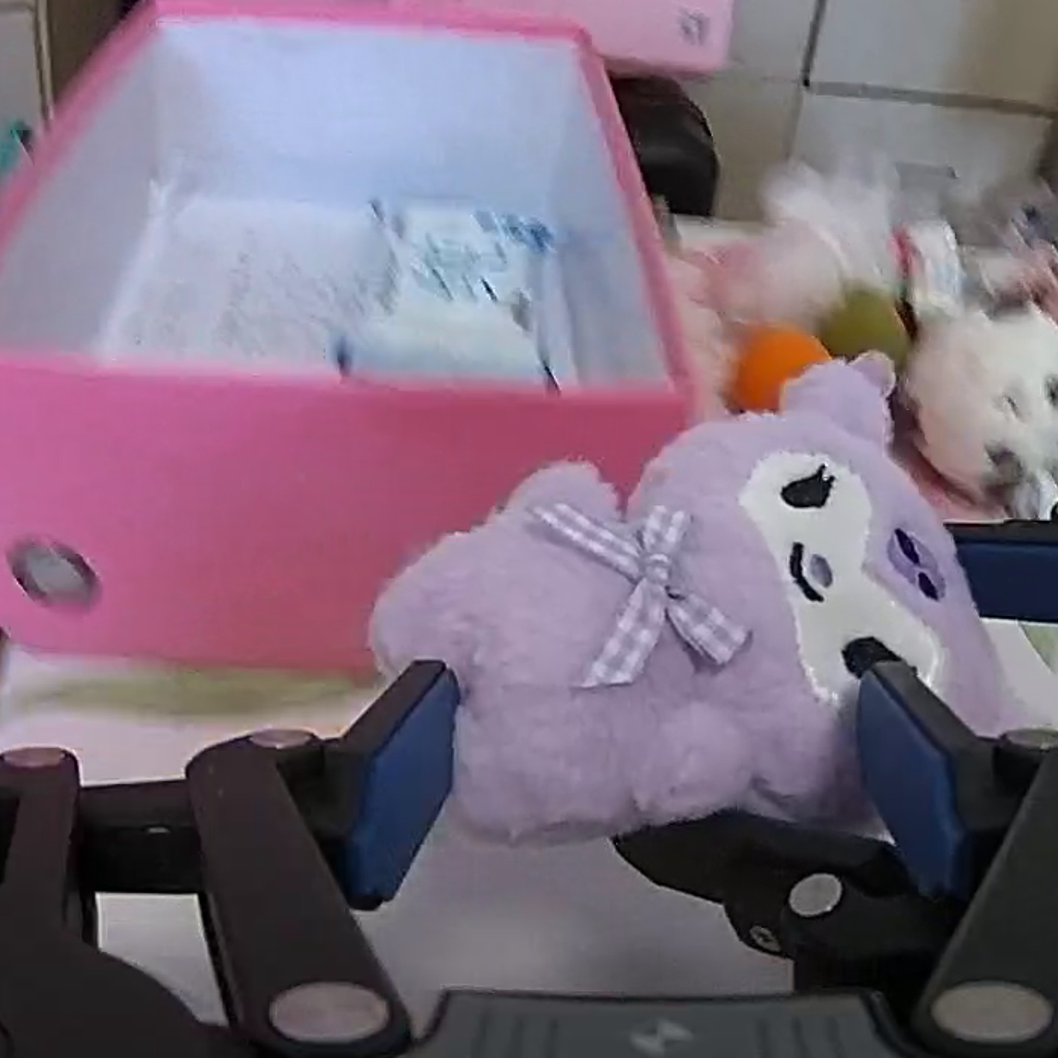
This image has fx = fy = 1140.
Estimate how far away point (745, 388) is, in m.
0.45
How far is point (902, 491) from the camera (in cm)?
19.5
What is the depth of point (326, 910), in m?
0.07
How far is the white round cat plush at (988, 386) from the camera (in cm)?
44.1
